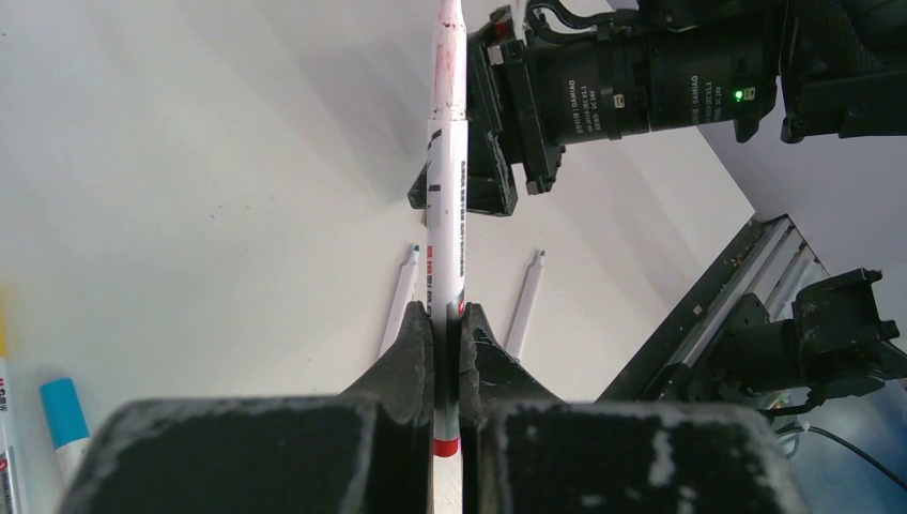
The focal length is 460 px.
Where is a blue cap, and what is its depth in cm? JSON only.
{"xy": [64, 414], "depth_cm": 21.3}
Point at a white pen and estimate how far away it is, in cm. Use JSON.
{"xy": [448, 125], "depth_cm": 10.8}
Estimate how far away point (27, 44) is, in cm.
27.0
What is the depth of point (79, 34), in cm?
28.7
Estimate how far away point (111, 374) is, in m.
0.232
